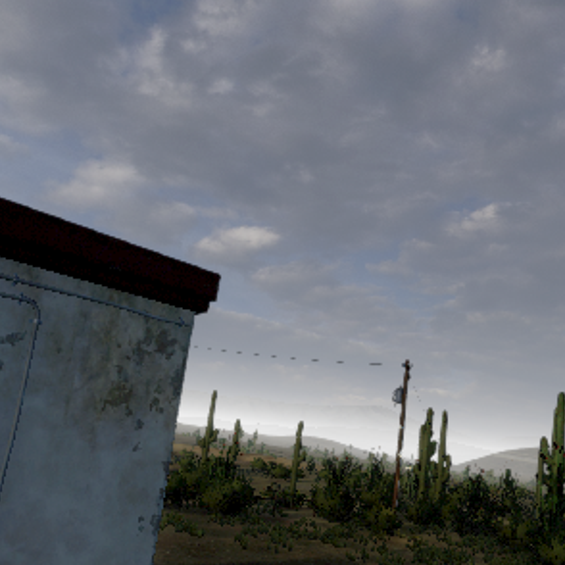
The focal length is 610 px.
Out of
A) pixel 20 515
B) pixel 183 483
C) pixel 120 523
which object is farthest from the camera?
pixel 183 483

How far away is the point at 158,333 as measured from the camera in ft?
12.3

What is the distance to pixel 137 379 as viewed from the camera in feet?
11.9

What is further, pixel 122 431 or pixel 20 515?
pixel 122 431

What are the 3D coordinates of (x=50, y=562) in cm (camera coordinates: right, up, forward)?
(-117, -145, 318)

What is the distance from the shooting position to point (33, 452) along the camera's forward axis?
3.18 meters

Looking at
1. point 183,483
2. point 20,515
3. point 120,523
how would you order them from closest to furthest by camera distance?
point 20,515
point 120,523
point 183,483

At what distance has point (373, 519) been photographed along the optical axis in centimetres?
2661

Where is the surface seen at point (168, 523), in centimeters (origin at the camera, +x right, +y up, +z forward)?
(-400, -875, 2199)

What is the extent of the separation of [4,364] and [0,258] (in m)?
0.52

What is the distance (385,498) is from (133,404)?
100 ft

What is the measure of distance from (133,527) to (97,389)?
2.73ft

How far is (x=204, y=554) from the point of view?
18450 millimetres

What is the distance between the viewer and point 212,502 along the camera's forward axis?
84.4ft

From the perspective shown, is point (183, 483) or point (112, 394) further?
point (183, 483)

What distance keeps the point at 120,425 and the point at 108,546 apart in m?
0.66

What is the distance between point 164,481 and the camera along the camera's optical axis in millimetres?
3684

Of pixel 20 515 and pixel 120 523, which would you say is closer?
pixel 20 515

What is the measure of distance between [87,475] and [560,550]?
74.3ft

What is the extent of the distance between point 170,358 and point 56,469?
885 mm

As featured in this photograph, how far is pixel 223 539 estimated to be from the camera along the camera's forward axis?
21472 mm

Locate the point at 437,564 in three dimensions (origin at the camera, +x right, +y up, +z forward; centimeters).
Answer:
(564, -1027, 2127)

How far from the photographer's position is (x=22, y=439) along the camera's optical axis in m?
3.14
